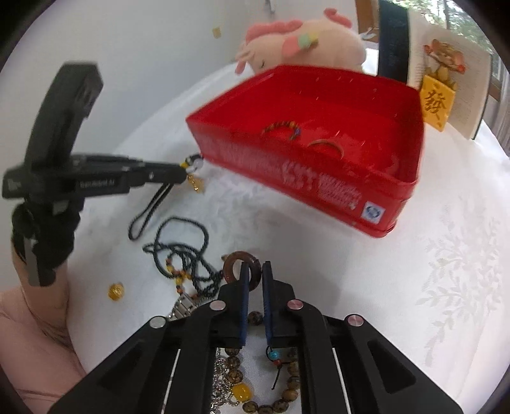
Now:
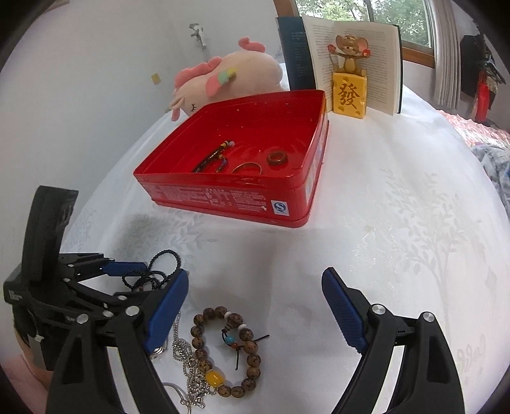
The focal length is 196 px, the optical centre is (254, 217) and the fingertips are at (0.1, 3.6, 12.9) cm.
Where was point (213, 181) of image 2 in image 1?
[299, 156]
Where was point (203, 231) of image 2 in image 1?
[263, 208]
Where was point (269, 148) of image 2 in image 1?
[349, 132]
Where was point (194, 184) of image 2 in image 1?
[271, 153]
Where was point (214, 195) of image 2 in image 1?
[293, 172]
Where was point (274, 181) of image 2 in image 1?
[383, 183]
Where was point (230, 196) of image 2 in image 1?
[315, 180]
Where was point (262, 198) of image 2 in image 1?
[357, 195]
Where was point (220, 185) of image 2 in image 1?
[308, 163]
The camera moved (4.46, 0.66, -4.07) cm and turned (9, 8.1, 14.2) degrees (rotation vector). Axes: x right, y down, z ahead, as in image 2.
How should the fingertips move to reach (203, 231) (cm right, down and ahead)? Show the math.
In image 1: (263, 208)
Lens distortion: small
Corrected for the turn = (263, 208) rotated by (-9, -8.1, -14.2) degrees = (237, 240)
Parallax in x = 237 - 203 = 34 px
Pixels from centre = 237 - 254 = -17 px
Depth = (focal length · move right - pixels from centre · move ahead) / parallax = (196 · 4.46 - (-17) · (-4.07)) / 34 = (874.16 - 69.19) / 34 = 804.97 / 34 = 23.7 cm
Right of the camera = (x - centre x) · depth / focal length = (203 - 254) · 23.7 / 196 = -6.2 cm
Down from the camera = (y - centre y) · depth / focal length = (231 - 217) · 23.7 / 196 = 1.7 cm
From the fingertips = (right, down, depth) - fingertips = (-6.2, 1.7, 23.7) - (0.1, 3.6, 12.9) = (-6.3, -1.9, 10.8) cm
Would closing now pinch that exact spot? no
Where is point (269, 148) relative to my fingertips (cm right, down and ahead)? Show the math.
In image 1: (349, 132)
Lens distortion: too large to triangulate
Estimated depth ≈ 30.1 cm
Right of the camera ≈ 2.4 cm
Down from the camera ≈ -11.0 cm
From the fingertips = (right, down, depth) - fingertips = (2.4, -11.0, 30.1) - (0.1, 3.6, 12.9) = (2.3, -14.6, 17.2) cm
Would closing now pinch that exact spot? no
